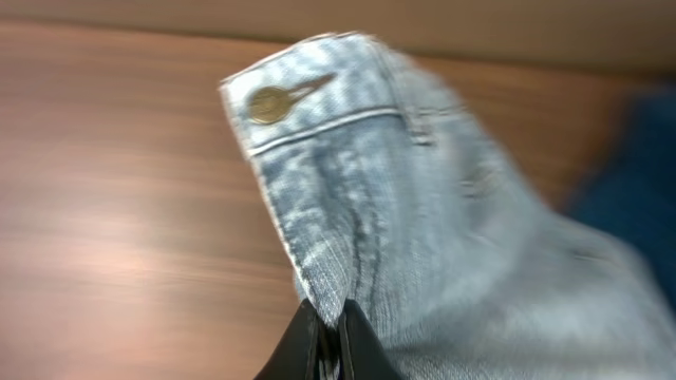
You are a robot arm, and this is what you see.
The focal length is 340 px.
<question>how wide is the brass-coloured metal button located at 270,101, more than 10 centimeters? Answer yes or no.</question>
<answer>No</answer>
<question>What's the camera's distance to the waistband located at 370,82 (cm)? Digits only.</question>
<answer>34</answer>
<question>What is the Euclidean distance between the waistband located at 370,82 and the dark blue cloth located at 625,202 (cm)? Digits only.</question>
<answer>26</answer>
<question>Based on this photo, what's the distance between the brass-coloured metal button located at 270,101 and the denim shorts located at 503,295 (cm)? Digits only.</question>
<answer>27</answer>
